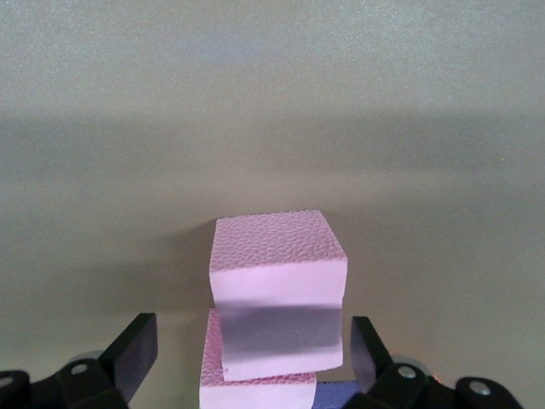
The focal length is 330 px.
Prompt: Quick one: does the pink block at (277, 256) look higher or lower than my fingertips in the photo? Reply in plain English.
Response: The pink block at (277, 256) is higher in the photo.

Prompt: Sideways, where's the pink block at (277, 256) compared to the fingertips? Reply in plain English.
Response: 0.011 m right.

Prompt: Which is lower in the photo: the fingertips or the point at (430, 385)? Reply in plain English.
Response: In the photo, the point at (430, 385) appears lower than the fingertips.

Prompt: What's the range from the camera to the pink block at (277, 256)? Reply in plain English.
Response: Approximately 0.144 m.

